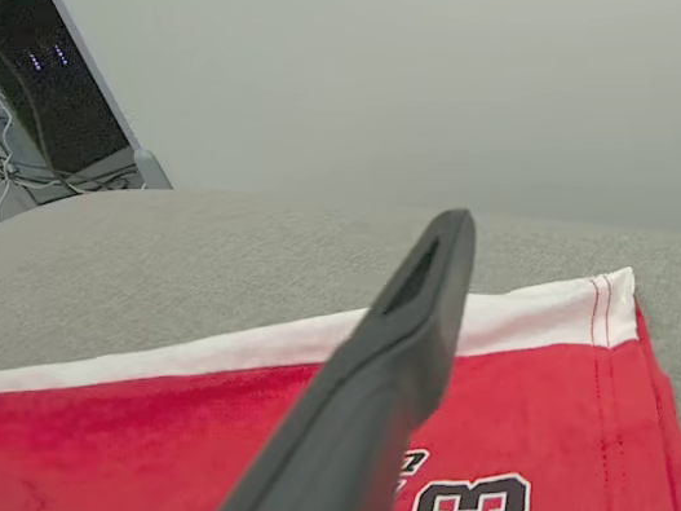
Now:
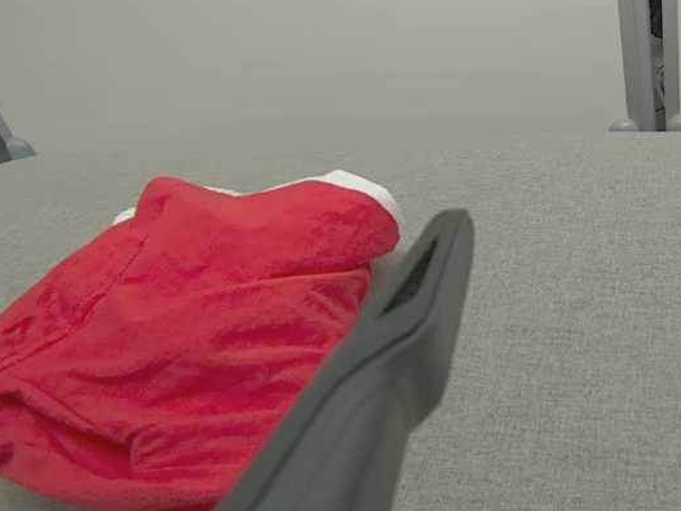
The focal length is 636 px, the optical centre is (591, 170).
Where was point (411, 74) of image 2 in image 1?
[532, 108]
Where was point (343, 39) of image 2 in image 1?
[454, 62]
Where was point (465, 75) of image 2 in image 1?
[599, 113]
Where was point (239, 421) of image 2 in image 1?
out of view
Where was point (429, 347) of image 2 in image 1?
on the gripper
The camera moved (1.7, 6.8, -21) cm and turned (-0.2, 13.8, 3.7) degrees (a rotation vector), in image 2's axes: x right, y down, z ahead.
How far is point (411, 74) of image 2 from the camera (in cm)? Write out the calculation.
Same point in image 1: (532, 108)
Lens distortion: small
With the camera's turn undone = (532, 108) rotated by (0.2, -13.8, -3.7) degrees = (367, 112)
Disparity in x = 367 - 411 = -44 px
Pixels from centre = 367 - 591 = -224 px
Depth = (focal length × move right - pixels from centre × move ahead) / disparity = (636 × 1.7 - (-224) × (-21)) / (-44) = (1081.2 - 4704) / (-44) = -3622.8 / (-44) = 82.3 cm
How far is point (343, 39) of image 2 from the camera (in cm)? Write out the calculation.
Same point in image 1: (454, 62)
Lens distortion: small
With the camera's turn undone = (454, 62) rotated by (0.2, -13.8, -3.7) degrees = (274, 65)
Disparity in x = 274 - 343 = -69 px
Pixels from centre = 274 - 591 = -317 px
Depth = (focal length × move right - pixels from centre × move ahead) / disparity = (636 × 1.7 - (-317) × (-21)) / (-69) = (1081.2 - 6657) / (-69) = -5575.8 / (-69) = 80.8 cm
